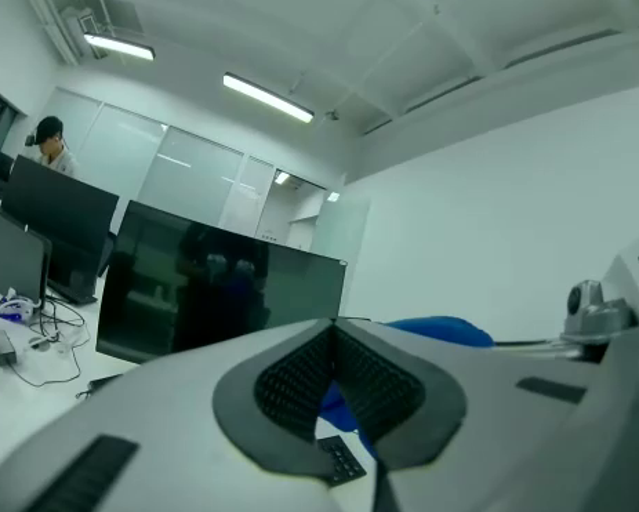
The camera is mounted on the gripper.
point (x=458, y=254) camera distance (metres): 1.42
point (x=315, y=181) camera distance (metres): 3.20
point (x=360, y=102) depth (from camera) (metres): 2.69
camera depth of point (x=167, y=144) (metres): 2.29
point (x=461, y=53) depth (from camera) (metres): 1.30
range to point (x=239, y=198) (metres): 2.78
